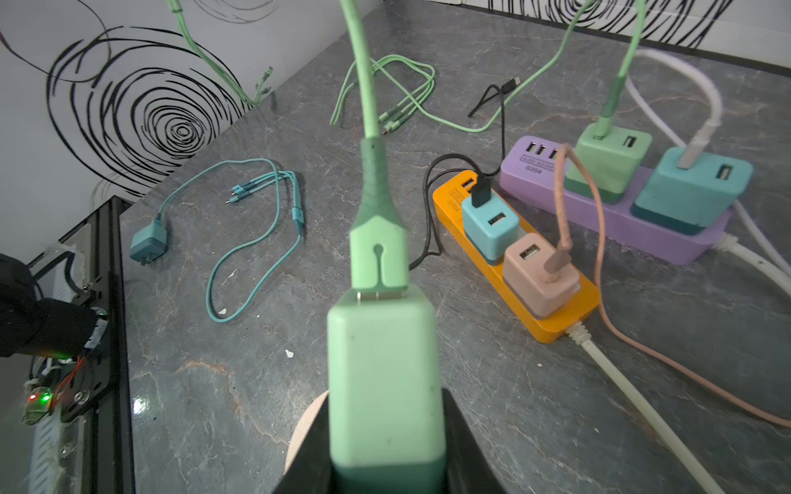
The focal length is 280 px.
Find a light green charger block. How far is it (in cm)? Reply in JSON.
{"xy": [383, 359], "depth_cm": 6.0}
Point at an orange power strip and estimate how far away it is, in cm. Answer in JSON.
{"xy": [548, 330], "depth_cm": 19.4}
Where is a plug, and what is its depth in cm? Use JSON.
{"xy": [682, 199], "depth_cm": 17.7}
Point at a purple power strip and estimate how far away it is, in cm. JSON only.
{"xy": [528, 168], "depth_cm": 25.9}
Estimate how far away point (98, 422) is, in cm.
32.0
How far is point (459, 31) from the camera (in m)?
0.452
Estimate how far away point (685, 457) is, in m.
0.164
